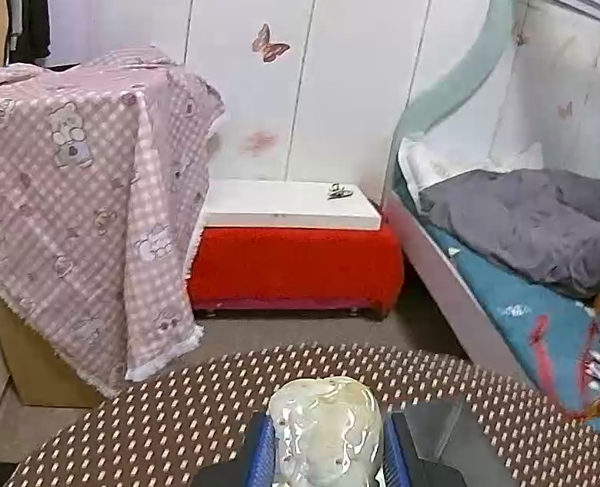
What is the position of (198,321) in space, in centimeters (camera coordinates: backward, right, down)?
(-153.0, -33.8, 25.1)

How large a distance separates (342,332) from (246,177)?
64.4cm

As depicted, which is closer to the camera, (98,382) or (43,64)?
(98,382)

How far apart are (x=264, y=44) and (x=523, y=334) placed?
118.4cm

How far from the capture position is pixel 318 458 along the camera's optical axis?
0.107 metres

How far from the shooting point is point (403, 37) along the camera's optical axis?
1530 mm

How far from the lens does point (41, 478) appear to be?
0.860 feet

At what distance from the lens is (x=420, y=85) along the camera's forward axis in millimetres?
1620

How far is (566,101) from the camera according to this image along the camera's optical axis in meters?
1.684

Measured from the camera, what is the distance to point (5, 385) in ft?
3.530

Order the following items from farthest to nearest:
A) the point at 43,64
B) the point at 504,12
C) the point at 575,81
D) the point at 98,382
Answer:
the point at 575,81
the point at 504,12
the point at 43,64
the point at 98,382

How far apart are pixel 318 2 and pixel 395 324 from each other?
45.09 inches

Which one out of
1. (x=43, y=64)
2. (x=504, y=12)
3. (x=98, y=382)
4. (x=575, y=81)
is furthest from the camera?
(x=575, y=81)

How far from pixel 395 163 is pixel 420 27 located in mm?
512

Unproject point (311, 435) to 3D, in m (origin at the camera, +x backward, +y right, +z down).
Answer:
(-0.111, 0.002, 0.047)

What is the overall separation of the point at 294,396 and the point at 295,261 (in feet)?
4.448

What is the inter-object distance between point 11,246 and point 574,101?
79.32 inches

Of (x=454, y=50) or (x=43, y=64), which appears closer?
(x=43, y=64)

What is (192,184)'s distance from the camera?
1.325 metres

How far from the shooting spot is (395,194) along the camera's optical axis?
1.683 metres

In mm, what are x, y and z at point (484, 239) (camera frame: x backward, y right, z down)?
(-1271, 516, -22)

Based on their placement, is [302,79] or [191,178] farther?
[302,79]

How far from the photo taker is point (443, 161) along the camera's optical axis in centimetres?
163.0
